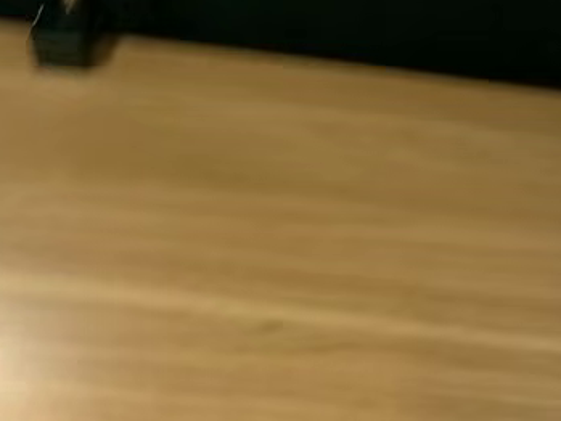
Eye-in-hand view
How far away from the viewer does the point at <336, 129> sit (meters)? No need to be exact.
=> 0.49 meters
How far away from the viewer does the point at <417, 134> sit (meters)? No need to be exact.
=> 0.50 meters
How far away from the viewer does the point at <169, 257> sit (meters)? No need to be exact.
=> 0.42 meters
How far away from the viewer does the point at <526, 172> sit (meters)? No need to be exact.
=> 0.49 meters
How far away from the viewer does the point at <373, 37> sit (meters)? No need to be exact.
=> 0.64 meters
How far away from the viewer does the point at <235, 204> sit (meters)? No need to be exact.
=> 0.44 meters
